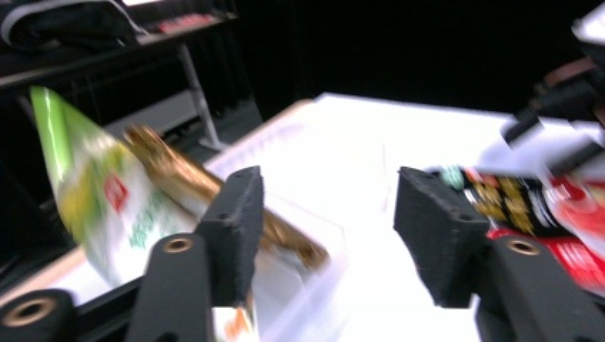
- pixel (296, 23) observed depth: 56.6 in.
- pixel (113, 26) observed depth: 39.0 in.
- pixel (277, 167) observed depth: 14.1 in.
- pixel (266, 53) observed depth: 59.5 in.
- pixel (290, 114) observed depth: 23.5 in.
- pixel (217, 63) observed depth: 86.6 in.
